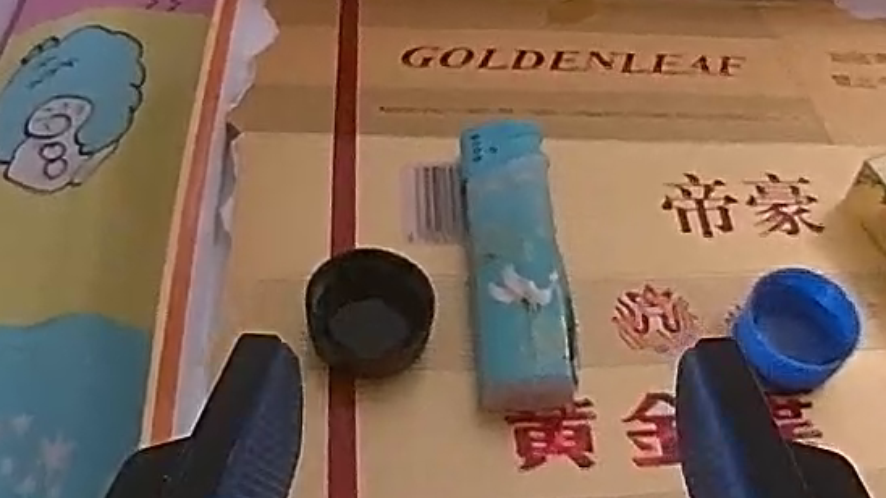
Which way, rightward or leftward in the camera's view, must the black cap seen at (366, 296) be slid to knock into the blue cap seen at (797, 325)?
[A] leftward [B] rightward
B
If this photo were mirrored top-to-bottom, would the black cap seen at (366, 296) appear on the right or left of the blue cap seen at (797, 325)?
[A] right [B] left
B
